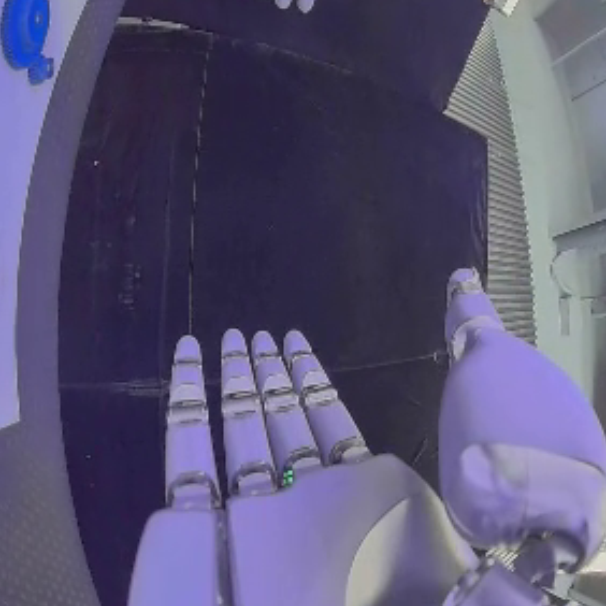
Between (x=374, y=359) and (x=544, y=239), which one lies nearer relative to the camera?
(x=374, y=359)

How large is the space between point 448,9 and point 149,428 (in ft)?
4.543

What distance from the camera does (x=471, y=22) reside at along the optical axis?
0.720 meters

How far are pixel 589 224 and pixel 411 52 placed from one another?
60.11 inches

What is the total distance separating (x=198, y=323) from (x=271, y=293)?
21.1 cm

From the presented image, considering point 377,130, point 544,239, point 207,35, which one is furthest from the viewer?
point 544,239

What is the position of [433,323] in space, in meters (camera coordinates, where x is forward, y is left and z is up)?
(0.920, -0.438, -0.059)

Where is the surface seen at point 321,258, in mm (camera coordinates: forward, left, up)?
(846, -52, 102)

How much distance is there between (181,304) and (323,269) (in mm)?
404

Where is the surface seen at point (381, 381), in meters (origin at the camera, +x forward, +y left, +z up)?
(0.872, -0.239, -0.199)

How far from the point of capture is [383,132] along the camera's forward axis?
2.974ft

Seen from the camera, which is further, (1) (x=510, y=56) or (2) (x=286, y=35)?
(1) (x=510, y=56)

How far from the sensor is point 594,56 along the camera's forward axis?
130.2 cm

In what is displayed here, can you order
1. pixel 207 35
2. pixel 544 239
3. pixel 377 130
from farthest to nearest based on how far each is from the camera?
pixel 544 239, pixel 377 130, pixel 207 35

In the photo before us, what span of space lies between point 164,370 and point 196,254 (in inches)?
10.26

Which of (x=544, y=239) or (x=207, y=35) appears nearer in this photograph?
(x=207, y=35)

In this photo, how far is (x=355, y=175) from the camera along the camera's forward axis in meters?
0.876

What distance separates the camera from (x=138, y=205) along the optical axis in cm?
72.7

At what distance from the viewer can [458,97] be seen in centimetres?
119.5

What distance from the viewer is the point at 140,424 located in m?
0.728

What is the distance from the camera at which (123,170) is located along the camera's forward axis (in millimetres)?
712

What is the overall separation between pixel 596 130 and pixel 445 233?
221.1 cm

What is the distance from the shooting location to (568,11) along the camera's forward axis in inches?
54.78
